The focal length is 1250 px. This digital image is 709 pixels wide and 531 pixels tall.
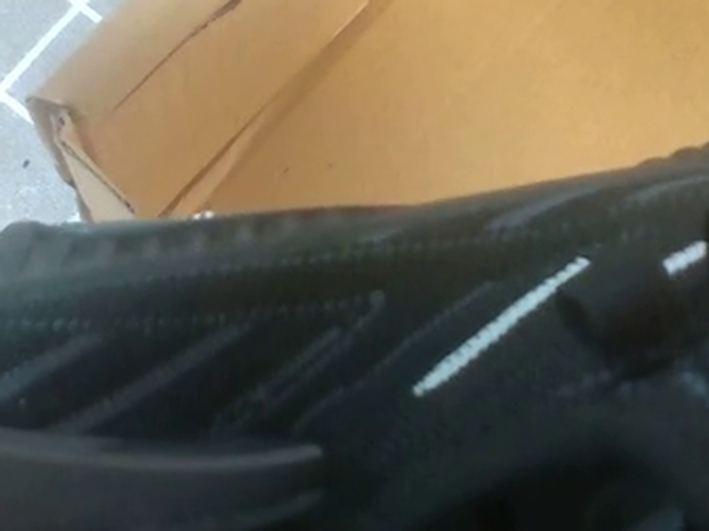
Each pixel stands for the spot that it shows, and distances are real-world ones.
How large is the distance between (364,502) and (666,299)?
0.031 m

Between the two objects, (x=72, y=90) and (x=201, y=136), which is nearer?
(x=72, y=90)

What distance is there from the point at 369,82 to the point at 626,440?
30.8 cm

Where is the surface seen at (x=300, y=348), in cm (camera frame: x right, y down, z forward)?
(-0.5, 0.7, 10.9)

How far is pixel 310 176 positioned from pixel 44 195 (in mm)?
83

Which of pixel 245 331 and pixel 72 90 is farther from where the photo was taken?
pixel 72 90

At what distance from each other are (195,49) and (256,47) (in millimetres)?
45

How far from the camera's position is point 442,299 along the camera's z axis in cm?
10.9

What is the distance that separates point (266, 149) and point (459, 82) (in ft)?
0.214

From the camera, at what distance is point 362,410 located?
0.358 ft

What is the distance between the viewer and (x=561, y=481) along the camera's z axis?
11.2cm

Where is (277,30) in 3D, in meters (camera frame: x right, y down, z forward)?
(-0.021, -0.064, 0.346)

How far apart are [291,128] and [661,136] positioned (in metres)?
0.116

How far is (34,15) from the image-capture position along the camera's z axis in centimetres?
40.8

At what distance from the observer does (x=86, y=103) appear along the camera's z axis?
26.9cm

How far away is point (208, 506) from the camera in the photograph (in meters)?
0.104

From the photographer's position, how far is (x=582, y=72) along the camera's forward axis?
40.5 centimetres

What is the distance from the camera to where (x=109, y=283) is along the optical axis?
10.6 centimetres

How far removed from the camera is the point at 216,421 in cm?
10.8

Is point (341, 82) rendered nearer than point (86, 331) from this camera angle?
No

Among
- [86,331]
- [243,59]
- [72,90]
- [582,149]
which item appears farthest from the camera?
[582,149]

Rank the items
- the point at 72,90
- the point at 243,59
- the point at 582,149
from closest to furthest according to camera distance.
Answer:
the point at 72,90 → the point at 243,59 → the point at 582,149

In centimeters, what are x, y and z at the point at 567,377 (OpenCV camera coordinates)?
(1.8, 0.9, 10.6)
